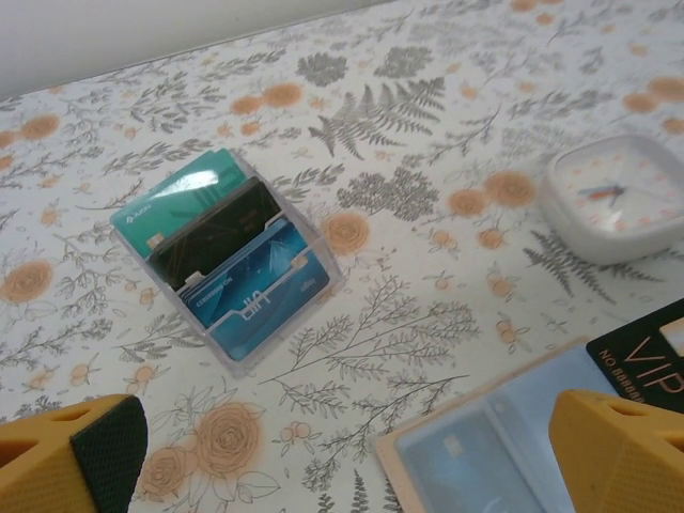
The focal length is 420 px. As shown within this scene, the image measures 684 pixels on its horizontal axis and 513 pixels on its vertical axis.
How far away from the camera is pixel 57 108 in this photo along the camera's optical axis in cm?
46.5

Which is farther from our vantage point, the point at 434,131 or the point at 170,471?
the point at 434,131

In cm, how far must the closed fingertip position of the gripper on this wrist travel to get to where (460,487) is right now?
18.8

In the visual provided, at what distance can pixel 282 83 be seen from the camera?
45.8 cm

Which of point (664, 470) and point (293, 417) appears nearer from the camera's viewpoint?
point (664, 470)

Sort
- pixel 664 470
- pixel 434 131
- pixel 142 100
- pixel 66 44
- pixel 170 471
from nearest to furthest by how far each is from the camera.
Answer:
pixel 664 470 < pixel 170 471 < pixel 434 131 < pixel 142 100 < pixel 66 44

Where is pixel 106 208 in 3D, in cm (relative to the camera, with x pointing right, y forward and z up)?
(-21.0, 37.9, 4.3)

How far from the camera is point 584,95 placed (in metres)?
0.414

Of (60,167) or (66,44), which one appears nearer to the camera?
(60,167)

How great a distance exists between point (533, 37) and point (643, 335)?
45.2 cm

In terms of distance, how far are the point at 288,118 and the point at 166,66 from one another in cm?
18.6

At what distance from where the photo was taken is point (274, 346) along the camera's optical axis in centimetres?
29.7

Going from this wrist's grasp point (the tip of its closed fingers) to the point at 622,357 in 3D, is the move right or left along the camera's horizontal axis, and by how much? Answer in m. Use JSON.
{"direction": "right", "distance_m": 0.090}

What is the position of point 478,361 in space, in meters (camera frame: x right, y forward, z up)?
(0.094, 0.280, -0.070)

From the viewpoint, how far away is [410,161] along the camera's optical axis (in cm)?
38.2

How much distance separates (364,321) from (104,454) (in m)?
0.231

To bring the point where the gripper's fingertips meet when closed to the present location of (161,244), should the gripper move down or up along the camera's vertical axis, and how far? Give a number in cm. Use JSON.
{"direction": "up", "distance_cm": 4.3}

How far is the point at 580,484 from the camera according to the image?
0.083m

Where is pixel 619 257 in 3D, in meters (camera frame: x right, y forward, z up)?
(0.200, 0.296, 0.000)

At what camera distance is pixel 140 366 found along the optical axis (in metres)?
0.297

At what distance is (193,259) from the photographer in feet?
0.915

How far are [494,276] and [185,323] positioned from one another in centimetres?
23.3

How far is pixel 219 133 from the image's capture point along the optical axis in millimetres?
423

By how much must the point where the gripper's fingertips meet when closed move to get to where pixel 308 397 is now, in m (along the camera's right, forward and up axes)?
(-0.021, 0.183, -0.057)

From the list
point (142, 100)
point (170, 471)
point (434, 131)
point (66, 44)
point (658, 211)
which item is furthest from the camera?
point (66, 44)

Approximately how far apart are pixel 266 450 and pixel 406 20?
49.4 cm

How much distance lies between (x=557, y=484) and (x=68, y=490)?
25.1cm
